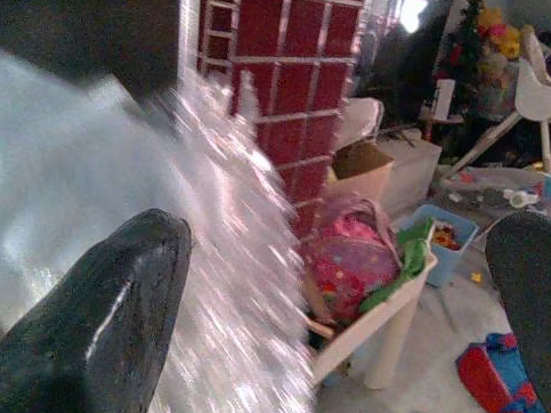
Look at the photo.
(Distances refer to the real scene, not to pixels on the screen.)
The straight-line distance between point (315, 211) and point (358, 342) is 40.1 centimetres.
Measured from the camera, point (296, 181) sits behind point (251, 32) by 11.0 centimetres.
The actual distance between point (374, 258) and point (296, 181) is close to 40.6 centimetres.
